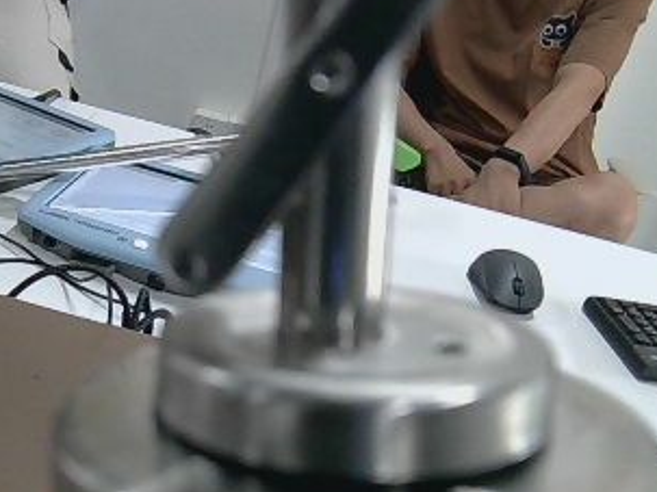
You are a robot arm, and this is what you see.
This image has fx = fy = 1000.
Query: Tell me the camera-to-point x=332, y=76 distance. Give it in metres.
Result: about 0.181 m
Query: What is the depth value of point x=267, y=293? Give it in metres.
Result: about 0.233 m
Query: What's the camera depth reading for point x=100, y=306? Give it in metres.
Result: about 0.828 m
